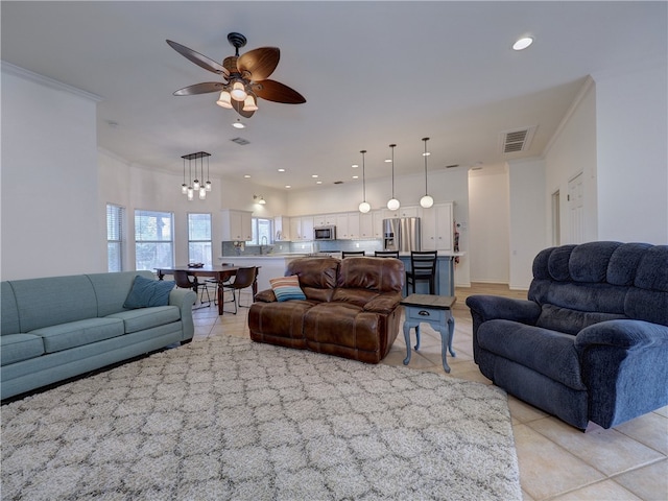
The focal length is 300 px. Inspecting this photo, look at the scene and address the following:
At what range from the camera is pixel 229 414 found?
2.08 metres

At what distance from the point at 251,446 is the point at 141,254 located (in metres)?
6.33

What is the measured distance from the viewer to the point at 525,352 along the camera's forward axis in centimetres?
207

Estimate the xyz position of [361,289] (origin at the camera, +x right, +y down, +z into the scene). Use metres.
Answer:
(0.34, 0.48, 3.68)

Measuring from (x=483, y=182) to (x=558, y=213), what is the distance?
282 cm

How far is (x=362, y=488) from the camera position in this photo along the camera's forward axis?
1.43m

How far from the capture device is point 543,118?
14.8 feet

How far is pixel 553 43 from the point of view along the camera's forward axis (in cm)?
278

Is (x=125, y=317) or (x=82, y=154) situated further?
(x=82, y=154)

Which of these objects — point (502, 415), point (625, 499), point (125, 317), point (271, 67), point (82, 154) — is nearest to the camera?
point (625, 499)

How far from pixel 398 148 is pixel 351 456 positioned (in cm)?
531

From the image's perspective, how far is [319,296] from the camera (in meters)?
3.74

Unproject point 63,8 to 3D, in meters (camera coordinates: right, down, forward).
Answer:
(-2.10, -1.87, 2.31)

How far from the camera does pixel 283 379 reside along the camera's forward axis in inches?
103

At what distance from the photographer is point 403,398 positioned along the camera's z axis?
228 cm

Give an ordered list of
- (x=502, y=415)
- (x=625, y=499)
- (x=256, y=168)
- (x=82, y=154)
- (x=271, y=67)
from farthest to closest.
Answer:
1. (x=256, y=168)
2. (x=82, y=154)
3. (x=271, y=67)
4. (x=502, y=415)
5. (x=625, y=499)

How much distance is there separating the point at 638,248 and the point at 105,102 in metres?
5.69

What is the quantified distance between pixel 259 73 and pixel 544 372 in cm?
312

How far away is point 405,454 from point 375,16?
3100 mm

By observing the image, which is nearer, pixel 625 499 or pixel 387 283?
pixel 625 499

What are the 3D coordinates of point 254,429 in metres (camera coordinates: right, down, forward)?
(-0.51, 1.15, 1.91)

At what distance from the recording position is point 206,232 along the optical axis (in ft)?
25.2
